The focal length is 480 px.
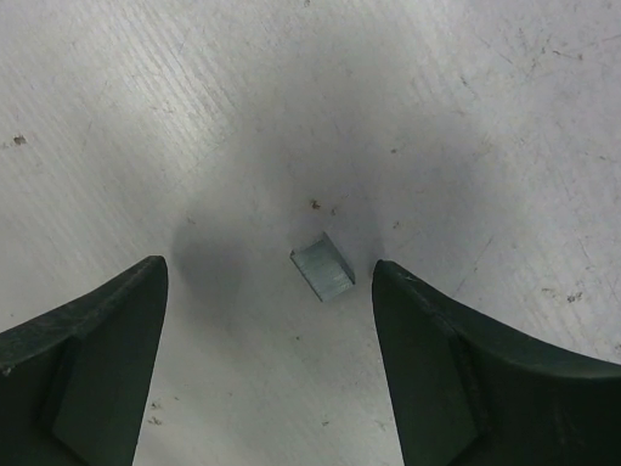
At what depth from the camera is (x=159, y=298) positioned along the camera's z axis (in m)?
0.142

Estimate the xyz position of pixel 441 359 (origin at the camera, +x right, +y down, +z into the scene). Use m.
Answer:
(0.025, 0.024, 0.093)

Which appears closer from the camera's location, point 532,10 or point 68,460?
point 68,460

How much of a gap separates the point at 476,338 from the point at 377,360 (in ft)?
0.274

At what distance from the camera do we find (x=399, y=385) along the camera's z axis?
124 mm

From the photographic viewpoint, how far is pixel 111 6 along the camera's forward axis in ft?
0.426

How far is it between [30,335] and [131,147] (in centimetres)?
7.7

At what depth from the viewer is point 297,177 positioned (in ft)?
0.476

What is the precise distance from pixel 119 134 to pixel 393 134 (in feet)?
0.272

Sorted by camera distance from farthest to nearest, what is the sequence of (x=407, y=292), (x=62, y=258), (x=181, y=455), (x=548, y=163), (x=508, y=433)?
(x=181, y=455), (x=62, y=258), (x=548, y=163), (x=407, y=292), (x=508, y=433)

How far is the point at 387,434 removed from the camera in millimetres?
178

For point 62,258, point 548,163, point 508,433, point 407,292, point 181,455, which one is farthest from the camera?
point 181,455

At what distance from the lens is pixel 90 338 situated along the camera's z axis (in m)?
0.087

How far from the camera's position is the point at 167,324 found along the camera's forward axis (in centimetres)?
16.7

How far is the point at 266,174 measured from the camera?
145 millimetres

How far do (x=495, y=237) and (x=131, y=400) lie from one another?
112 millimetres

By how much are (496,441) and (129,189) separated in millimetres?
123

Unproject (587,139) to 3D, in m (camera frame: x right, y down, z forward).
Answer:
(0.077, -0.026, 0.136)

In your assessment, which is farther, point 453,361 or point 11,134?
point 11,134

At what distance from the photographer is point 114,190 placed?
0.150 meters

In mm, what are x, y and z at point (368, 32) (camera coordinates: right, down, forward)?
(16, -55, 129)

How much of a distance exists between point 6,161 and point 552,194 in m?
0.170

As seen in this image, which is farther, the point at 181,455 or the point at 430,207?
the point at 181,455
